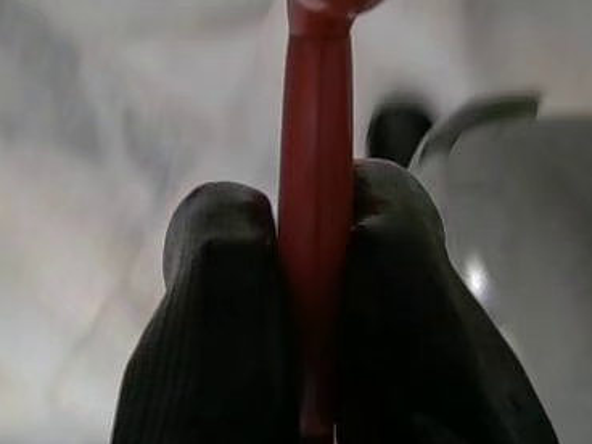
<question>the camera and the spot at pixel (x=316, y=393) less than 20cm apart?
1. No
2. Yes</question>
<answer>2</answer>
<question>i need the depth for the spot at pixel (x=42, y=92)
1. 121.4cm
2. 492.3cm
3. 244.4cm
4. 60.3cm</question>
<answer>4</answer>
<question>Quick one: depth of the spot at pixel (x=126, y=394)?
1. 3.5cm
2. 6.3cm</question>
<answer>2</answer>
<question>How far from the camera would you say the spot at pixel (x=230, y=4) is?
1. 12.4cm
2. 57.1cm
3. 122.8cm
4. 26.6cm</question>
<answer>2</answer>
